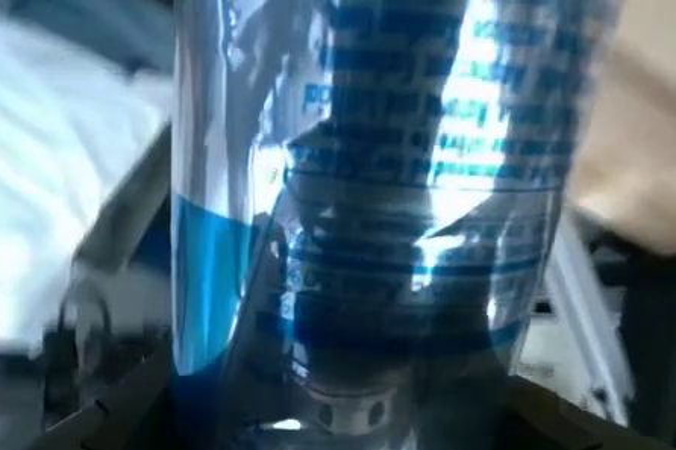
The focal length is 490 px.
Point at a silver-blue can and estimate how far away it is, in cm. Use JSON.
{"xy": [379, 114], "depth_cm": 5.5}
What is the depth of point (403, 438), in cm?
6.2
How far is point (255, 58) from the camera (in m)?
0.057
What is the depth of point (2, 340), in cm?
63.5
